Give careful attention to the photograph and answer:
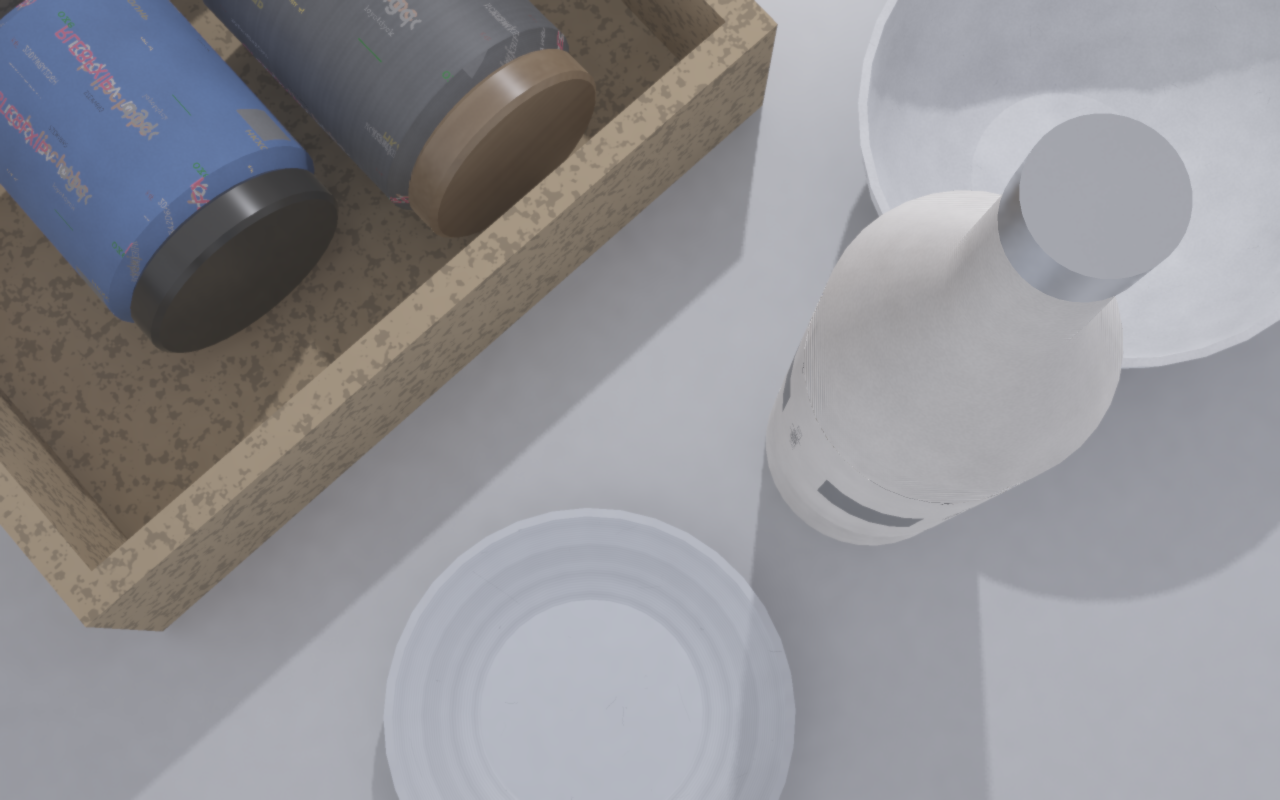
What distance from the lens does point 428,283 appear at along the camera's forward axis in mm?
492

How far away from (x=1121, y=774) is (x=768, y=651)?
0.136 metres

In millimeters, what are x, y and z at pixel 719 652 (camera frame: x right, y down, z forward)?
(28, 90, 534)

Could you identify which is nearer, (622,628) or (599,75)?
(622,628)

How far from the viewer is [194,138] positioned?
48.9 cm

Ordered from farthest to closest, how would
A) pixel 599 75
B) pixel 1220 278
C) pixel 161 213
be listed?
pixel 599 75 > pixel 1220 278 > pixel 161 213

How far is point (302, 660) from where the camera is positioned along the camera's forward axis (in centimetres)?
54.5

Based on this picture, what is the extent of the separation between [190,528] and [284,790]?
0.116 metres

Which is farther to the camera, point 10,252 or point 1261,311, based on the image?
point 10,252

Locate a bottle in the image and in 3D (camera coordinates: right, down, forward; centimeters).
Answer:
(974, 335), at (7.1, -1.4, 31.8)

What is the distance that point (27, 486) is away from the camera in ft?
1.604

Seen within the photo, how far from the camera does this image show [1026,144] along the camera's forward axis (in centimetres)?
57.1

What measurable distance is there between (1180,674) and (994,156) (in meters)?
0.203

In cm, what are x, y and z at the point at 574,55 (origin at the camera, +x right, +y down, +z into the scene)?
(-2.5, -13.4, 58.1)

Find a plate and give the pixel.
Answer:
[589, 671]

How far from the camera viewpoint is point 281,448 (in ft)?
1.585

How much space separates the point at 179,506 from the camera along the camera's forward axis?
0.480 m

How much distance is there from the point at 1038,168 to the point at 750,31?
0.261 metres

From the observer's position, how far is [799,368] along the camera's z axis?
0.423 m
